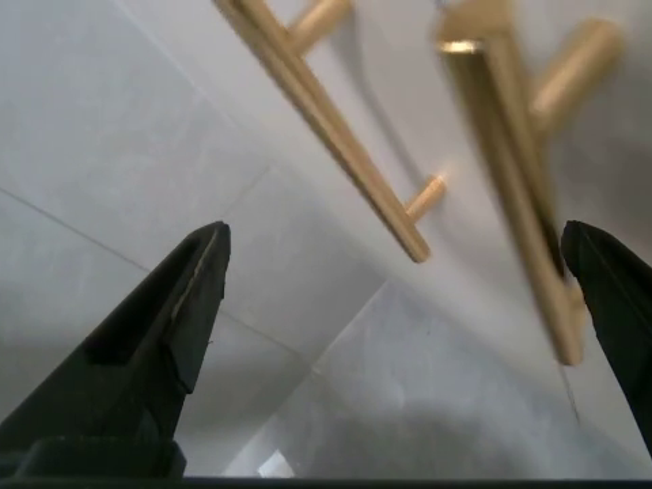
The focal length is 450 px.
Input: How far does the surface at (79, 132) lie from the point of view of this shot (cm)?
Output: 46.6 cm.
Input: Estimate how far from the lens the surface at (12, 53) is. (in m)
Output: 0.410 m.
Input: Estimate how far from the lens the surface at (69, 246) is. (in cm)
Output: 51.1 cm.
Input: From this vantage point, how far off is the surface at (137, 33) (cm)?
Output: 45.8 cm.
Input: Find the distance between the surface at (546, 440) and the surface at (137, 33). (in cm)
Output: 72.3 cm.
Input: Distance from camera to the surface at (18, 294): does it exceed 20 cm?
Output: Yes.
